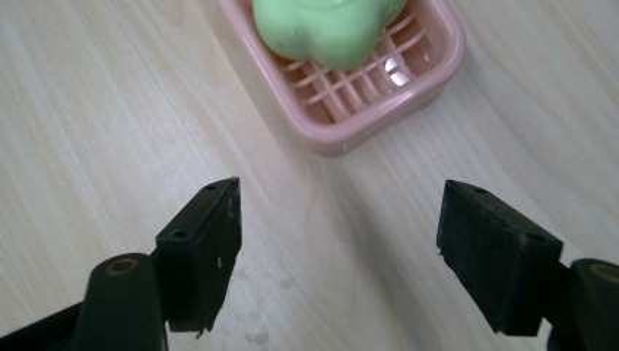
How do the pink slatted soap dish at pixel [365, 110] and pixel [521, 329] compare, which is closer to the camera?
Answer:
pixel [521, 329]
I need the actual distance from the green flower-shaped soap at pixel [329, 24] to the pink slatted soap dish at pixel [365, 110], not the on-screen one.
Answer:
1.5 inches
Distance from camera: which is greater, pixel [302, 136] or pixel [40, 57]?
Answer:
pixel [40, 57]
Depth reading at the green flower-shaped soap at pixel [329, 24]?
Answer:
4.7 inches
